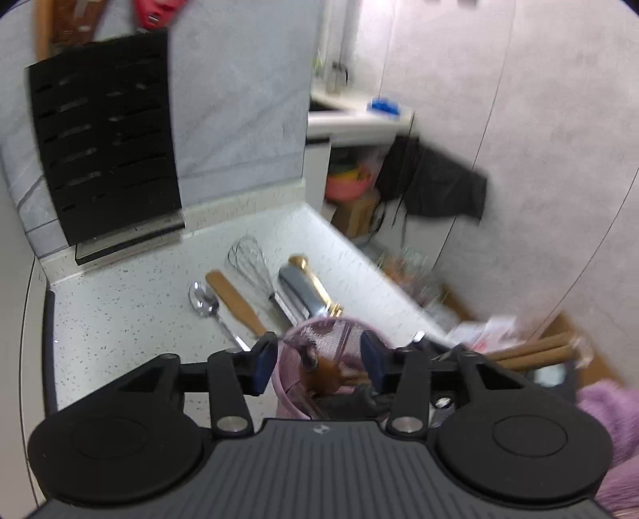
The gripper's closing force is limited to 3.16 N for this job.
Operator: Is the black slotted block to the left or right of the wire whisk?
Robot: Left
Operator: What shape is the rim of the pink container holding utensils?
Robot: The rim is round.
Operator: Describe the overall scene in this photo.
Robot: A black gripper is held over a pale speckled countertop with several kitchen utensils and a pink container on it. A black slotted block stands on the left against grey marble-look tiles. Beyond the counter are a white basin, a dark cloth or bag and assorted clutter near large grey tiles.
Operator: Along the viewing direction, how far away is the spot at (236, 300)?
Robot: 329 mm
Operator: In three-dimensional space, how far apart are the spot at (236, 300) and the whisk at (252, 260)?
Robot: 75 mm
Operator: Depth reading at the black knife block at (104, 136)?
Robot: 226 mm
Operator: Which one is closer to the lens, the spot at (204, 304) or the whisk at (252, 260), in this image?
Robot: the spot at (204, 304)
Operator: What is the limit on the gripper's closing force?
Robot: 3.16 N
